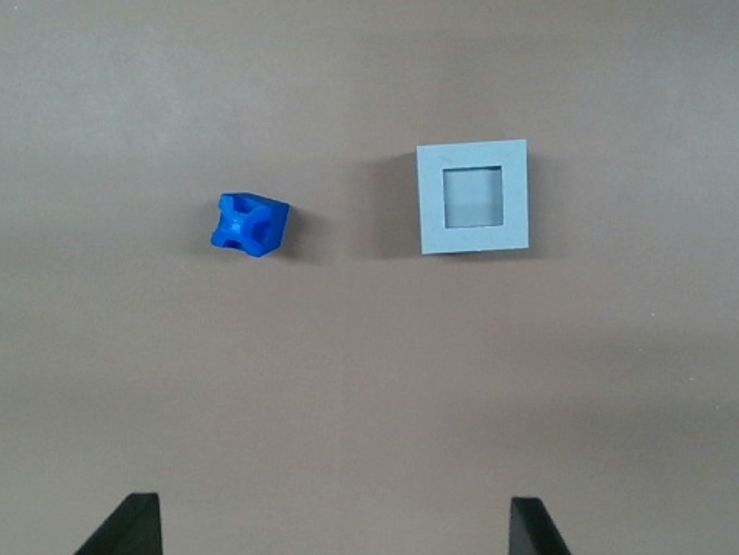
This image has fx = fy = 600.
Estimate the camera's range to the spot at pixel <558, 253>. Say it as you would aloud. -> Fifty-eight centimetres
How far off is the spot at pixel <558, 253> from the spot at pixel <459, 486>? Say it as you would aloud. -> Twenty-six centimetres
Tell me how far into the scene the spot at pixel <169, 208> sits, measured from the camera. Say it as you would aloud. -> Fifty-nine centimetres
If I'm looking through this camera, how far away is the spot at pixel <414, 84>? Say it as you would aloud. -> Fifty-seven centimetres
